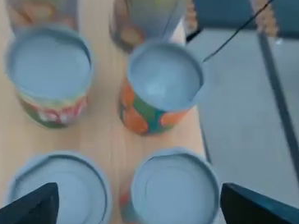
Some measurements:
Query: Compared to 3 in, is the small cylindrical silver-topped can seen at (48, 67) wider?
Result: No.
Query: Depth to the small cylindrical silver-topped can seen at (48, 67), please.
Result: ~19.2 cm.
